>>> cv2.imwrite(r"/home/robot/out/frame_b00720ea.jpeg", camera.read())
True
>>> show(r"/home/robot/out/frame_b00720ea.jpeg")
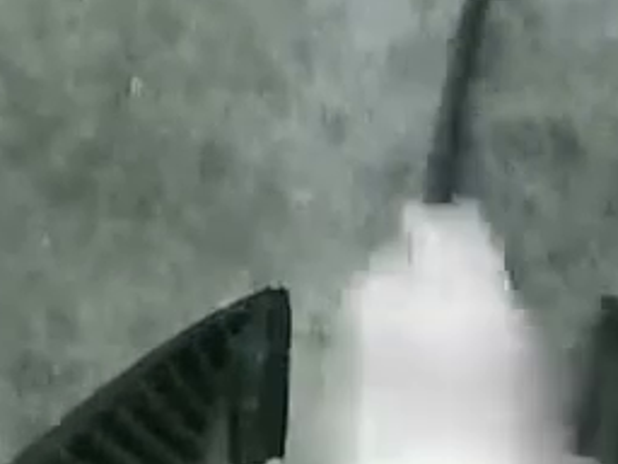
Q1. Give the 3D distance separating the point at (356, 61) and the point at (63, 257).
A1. 5.4 centimetres

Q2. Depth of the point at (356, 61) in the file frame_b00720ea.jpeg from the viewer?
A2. 15.2 centimetres

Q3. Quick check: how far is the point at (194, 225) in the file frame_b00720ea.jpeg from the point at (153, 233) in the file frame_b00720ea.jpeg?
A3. 0.6 centimetres

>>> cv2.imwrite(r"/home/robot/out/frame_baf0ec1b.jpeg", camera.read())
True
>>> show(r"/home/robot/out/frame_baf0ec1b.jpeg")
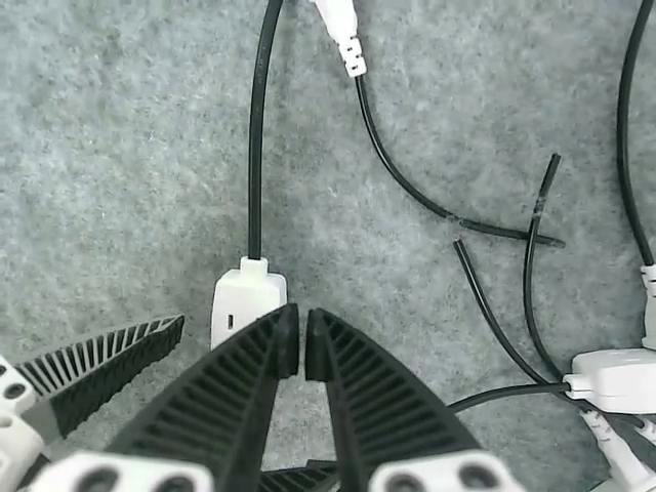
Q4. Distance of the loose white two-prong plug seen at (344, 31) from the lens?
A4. 19.3 centimetres

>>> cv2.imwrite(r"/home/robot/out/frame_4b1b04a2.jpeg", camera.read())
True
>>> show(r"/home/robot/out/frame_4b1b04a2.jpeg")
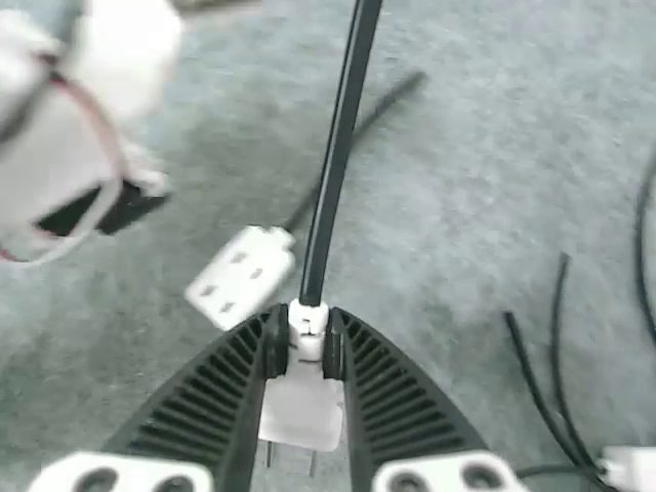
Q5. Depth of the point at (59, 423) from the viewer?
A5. 23.4 centimetres

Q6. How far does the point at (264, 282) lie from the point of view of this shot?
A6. 24.9 centimetres

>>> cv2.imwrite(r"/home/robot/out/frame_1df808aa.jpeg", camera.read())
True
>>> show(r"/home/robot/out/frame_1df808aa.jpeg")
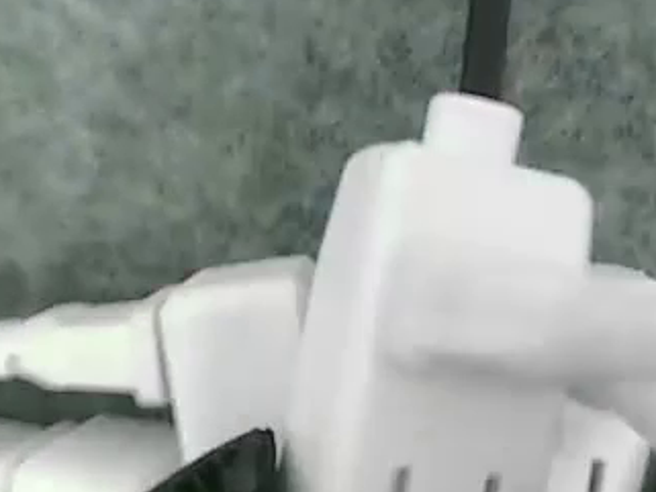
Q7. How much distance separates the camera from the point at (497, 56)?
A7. 12.7 centimetres

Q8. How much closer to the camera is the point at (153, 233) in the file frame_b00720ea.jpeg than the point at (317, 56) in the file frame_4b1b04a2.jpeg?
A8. 11.9 centimetres

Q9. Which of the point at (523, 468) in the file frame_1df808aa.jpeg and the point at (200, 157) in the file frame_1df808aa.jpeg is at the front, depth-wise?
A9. the point at (523, 468) in the file frame_1df808aa.jpeg

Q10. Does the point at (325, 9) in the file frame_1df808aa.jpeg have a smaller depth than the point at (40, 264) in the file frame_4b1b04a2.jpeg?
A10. yes

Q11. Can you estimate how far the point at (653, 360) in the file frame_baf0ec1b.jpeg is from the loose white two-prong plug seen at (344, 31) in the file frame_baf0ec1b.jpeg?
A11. 19.3 centimetres

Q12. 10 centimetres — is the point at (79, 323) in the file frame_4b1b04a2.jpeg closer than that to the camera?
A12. no

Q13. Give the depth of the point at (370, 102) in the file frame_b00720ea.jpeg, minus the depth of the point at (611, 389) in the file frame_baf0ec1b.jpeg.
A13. -4.8 centimetres

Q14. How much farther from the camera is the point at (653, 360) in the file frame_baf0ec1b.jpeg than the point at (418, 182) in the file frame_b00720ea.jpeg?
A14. 4.5 centimetres

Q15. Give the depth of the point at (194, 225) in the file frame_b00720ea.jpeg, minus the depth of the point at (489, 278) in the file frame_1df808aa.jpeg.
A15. 5.2 centimetres

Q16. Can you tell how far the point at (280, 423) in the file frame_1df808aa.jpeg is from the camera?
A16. 13.1 centimetres

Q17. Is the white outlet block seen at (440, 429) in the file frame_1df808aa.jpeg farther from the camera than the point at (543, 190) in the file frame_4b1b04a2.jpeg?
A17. no

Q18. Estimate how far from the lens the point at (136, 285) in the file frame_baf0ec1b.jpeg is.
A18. 22.6 centimetres

